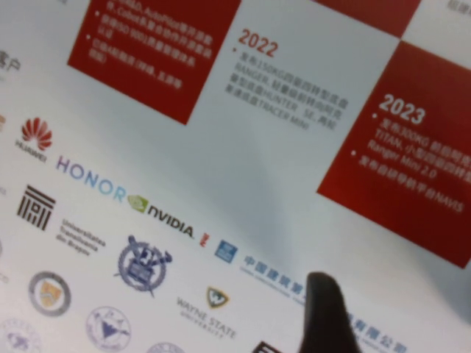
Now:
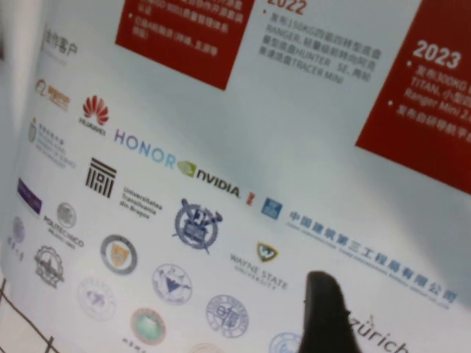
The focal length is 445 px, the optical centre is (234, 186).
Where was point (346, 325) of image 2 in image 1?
on the gripper
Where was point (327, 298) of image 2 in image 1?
on the gripper
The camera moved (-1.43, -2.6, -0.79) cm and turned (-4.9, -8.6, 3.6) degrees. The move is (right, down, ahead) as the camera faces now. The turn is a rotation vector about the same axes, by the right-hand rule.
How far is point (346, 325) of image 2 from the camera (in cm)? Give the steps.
In image 1: it moves with the camera, so can't triangulate
Estimated depth ~ 9.0 cm
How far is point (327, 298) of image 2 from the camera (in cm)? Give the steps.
In image 1: it moves with the camera, so can't triangulate
Estimated depth ~ 9.9 cm
